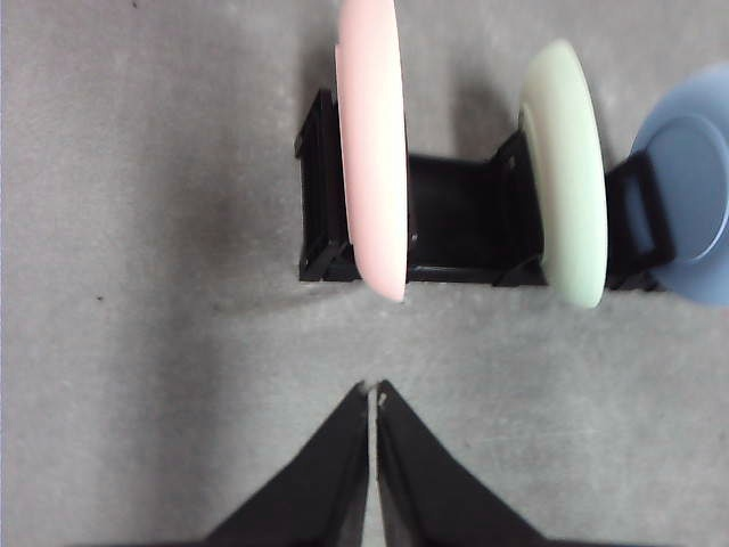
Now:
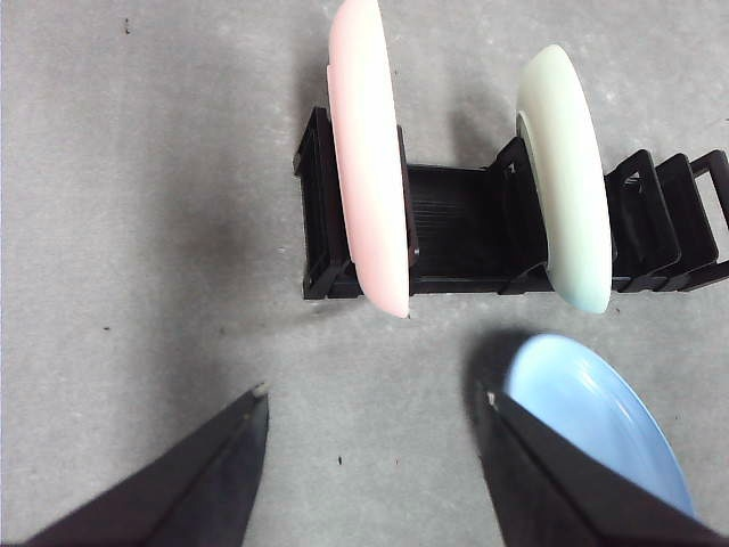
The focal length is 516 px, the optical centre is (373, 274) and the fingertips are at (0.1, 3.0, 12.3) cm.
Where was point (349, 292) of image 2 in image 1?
[345, 275]
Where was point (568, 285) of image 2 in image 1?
[562, 281]
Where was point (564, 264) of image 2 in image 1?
[559, 260]
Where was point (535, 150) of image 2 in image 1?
[537, 147]
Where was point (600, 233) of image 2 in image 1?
[597, 231]
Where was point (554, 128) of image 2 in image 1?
[556, 126]
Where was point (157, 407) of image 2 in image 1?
[148, 379]
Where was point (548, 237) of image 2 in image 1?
[544, 232]
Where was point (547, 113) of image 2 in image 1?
[550, 110]
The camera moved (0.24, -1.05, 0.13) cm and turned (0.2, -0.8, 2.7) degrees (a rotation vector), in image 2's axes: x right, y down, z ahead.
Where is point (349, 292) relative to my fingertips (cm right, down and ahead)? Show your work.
Match in image 1: (345, 275)
Lens distortion: small
Corrected for the turn = (345, 275) rotated by (-0.2, 0.8, -2.7) degrees = (352, 278)
Parallax in y = 278 - 292 = -14 px
Pixels from centre = 278 - 274 = 4 px
Depth = (focal length · move down - pixels from centre · move ahead) / parallax = (516 · (-1.05) - 4 · 0.13) / (-14) = (-541.8 - 0.52) / (-14) = -542.32 / (-14) = 38.7 cm
Right of the camera = (x - centre x) · depth / focal length = (349 - 373) · 38.7 / 516 = -1.8 cm
Down from the camera = (y - centre y) · depth / focal length = (292 - 274) · 38.7 / 516 = 1.4 cm
Offset = (right, down, depth) - fingertips = (-1.8, 1.4, 38.7) - (0.1, 3.0, 12.3) = (-1.9, -1.6, 26.4) cm
Between the fingers? no
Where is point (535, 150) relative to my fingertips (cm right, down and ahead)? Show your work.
Match in image 1: (537, 147)
Lens distortion: small, but there's too little parallax to triangulate reliably
Depth ≈ 34.1 cm
Right of the camera = (x - centre x) · depth / focal length = (535 - 373) · 34.1 / 516 = 10.7 cm
Down from the camera = (y - centre y) · depth / focal length = (150 - 274) · 34.1 / 516 = -8.2 cm
Offset = (right, down, depth) - fingertips = (10.7, -8.2, 34.1) - (0.1, 3.0, 12.3) = (10.6, -11.2, 21.8) cm
Between the fingers? no
